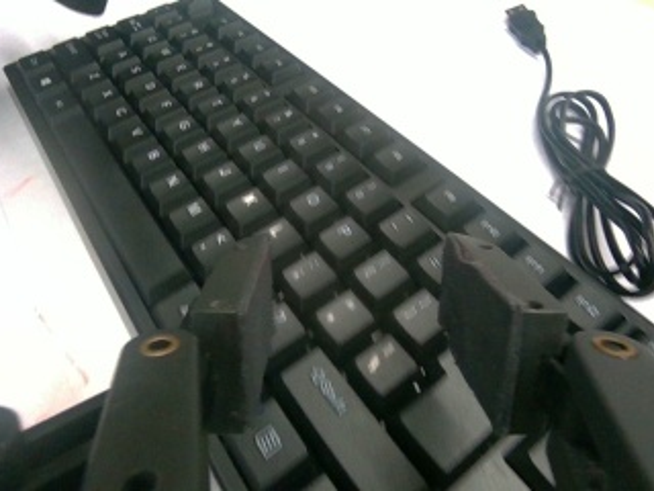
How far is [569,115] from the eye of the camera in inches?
8.55

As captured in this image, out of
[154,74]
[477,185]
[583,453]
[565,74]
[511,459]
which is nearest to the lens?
[583,453]

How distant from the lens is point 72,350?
0.152m

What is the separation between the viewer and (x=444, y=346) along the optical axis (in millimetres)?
132

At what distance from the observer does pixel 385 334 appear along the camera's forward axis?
135 mm

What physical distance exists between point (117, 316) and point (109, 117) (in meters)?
0.096

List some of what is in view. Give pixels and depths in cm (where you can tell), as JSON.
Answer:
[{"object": "cable", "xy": [601, 185]}, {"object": "keyboard", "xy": [193, 134], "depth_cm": 19.0}]

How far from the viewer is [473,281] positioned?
84 mm

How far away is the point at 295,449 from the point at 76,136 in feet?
0.543

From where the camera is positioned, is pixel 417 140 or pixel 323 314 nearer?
pixel 323 314

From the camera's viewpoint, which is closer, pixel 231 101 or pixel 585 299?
pixel 585 299

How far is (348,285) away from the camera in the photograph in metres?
0.146

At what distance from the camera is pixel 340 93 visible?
0.677 feet

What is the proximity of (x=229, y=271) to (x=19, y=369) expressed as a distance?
0.372 ft

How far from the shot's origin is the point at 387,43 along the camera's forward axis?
0.884ft

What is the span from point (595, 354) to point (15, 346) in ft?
0.570

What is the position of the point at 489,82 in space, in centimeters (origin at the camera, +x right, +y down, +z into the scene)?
(8.9, -9.0, 24.5)

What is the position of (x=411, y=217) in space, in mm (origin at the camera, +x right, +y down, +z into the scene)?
(30, -10, 157)
